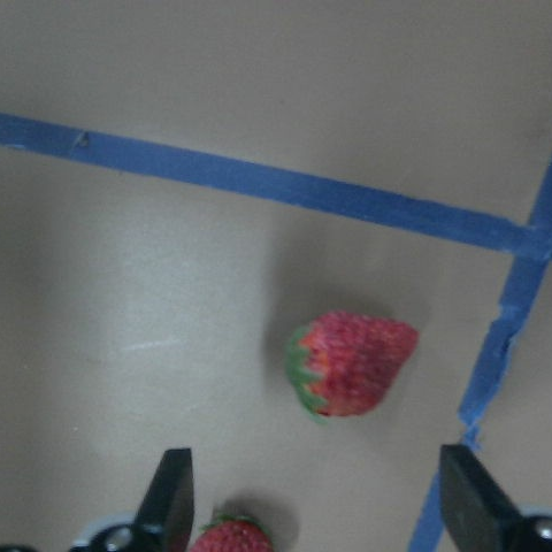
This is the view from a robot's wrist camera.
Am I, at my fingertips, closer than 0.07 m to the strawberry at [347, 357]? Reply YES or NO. YES
